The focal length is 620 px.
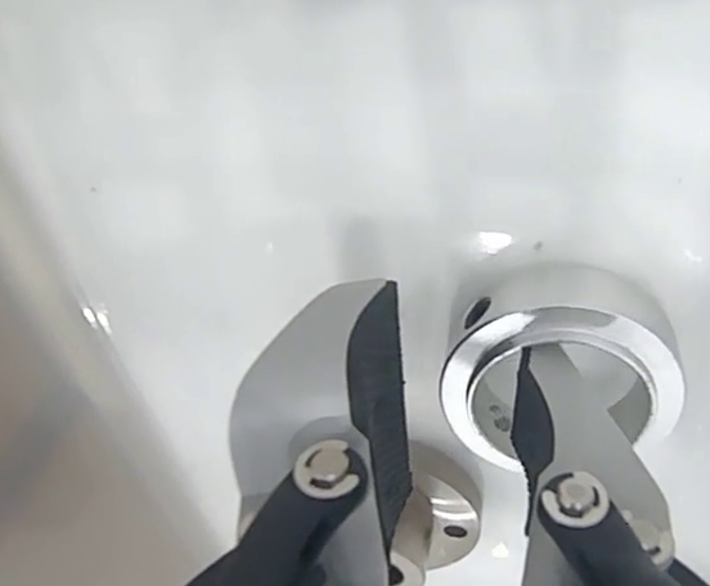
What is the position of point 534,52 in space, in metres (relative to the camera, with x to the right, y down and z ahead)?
(0.029, -0.039, 0.098)

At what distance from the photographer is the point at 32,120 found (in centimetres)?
12.9

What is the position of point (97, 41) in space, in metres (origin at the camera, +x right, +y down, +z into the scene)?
(-0.044, -0.043, 0.116)

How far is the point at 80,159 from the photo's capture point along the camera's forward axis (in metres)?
0.132

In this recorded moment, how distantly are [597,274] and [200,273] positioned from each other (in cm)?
8.5

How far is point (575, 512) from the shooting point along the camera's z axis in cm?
8.0

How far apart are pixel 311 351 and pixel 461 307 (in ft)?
0.134

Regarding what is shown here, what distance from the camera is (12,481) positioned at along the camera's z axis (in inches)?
6.05

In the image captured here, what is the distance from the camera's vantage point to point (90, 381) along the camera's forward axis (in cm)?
17.1

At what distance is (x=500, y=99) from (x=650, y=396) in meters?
0.067

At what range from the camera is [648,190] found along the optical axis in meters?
0.106

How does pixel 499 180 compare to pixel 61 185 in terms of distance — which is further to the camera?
pixel 61 185

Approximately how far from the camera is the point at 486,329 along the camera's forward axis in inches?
4.71

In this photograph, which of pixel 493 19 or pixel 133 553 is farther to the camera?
pixel 133 553

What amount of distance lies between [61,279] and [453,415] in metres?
0.096

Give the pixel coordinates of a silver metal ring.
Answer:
(594, 327)

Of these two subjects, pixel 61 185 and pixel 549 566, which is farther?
pixel 61 185

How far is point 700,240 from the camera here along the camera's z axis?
0.356ft
